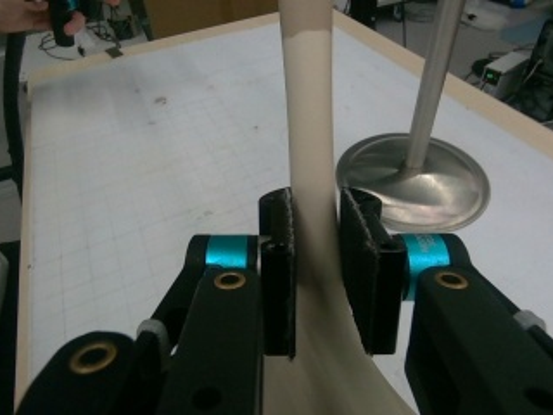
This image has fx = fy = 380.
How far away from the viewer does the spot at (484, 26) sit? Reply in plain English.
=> Estimated at 2175 millimetres.
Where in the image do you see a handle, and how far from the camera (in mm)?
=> (310, 111), 97 millimetres
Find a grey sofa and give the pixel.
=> I don't see the grey sofa anywhere in the frame.
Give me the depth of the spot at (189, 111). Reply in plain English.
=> Maybe 493 millimetres.
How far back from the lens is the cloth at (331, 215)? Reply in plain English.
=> No cloth in view, so I can't say.
